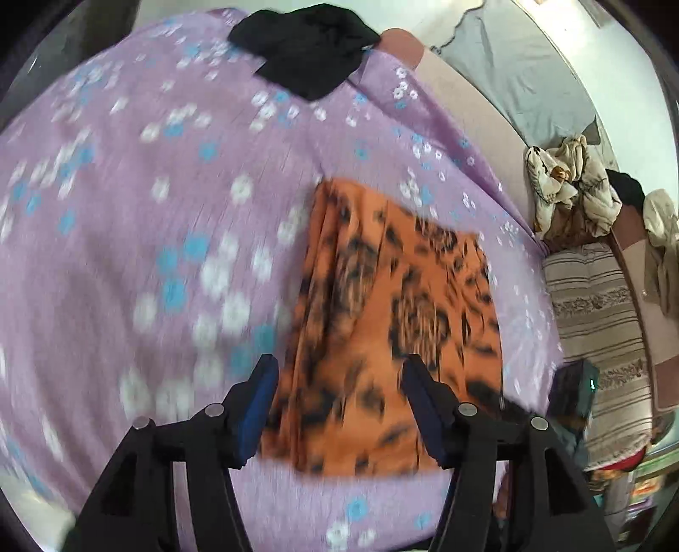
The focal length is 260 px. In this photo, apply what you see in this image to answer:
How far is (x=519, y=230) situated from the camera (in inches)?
25.21

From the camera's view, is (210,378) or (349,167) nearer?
(210,378)

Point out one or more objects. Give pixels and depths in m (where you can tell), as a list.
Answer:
- grey pillow [531,72]
- purple flowered sheet [148,212]: 0.162 m
- striped mattress [603,340]

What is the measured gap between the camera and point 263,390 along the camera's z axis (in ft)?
0.304

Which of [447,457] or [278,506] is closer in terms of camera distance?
[447,457]

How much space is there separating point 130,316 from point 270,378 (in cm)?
11.6

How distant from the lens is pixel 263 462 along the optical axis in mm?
142

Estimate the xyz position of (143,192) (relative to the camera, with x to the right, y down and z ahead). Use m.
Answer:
(-0.166, -0.084, 0.164)

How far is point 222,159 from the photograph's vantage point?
0.723 feet

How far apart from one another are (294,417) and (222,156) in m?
0.245

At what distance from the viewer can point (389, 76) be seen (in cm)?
41.9

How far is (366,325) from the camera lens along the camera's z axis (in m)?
0.167

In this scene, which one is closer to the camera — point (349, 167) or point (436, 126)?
point (349, 167)

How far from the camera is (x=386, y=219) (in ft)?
0.740

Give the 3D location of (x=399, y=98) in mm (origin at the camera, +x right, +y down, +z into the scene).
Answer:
(136, -430, 452)

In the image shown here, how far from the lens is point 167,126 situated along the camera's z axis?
0.197 m

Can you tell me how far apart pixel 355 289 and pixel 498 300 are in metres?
0.367

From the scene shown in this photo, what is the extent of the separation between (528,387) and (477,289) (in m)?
0.298
